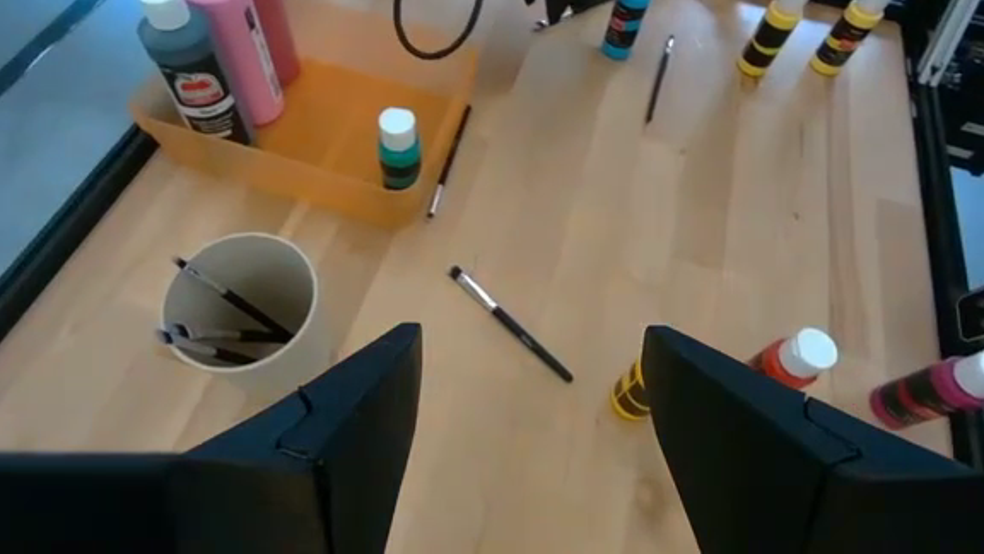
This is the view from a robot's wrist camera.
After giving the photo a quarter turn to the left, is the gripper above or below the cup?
above
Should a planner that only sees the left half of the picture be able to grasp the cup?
yes
